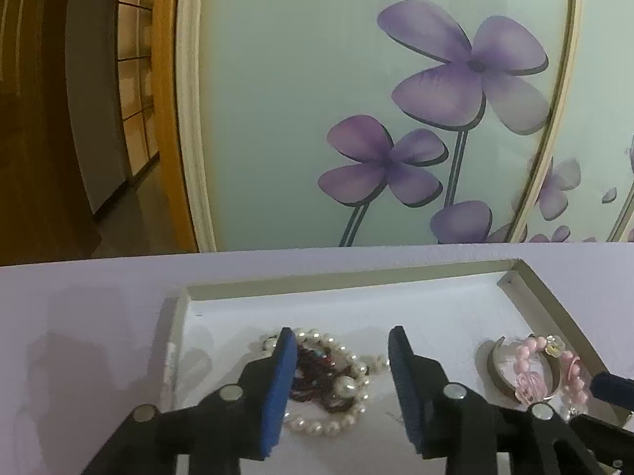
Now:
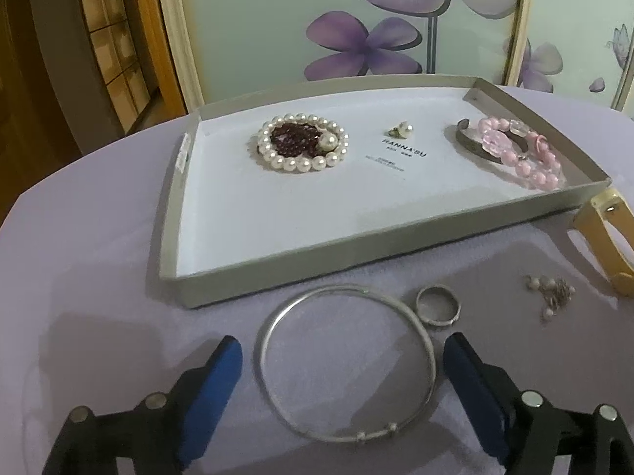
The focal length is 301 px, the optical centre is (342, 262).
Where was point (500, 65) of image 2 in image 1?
[521, 183]
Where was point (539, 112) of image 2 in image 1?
[571, 286]
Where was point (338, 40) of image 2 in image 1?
[361, 150]
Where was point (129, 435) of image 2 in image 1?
on the gripper
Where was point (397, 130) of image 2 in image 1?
hidden
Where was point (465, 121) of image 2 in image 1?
[501, 341]
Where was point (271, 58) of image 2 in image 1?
[286, 159]
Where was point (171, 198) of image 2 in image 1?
hidden
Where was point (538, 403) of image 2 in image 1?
on the gripper
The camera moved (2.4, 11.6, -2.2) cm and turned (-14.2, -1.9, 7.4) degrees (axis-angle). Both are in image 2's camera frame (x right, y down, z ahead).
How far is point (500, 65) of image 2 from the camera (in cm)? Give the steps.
Same point in image 1: (521, 183)
Lens distortion: too large to triangulate
Estimated depth ~ 60.9 cm
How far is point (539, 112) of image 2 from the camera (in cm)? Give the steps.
Same point in image 1: (571, 286)
Lens distortion: too large to triangulate
Estimated depth ~ 28.2 cm
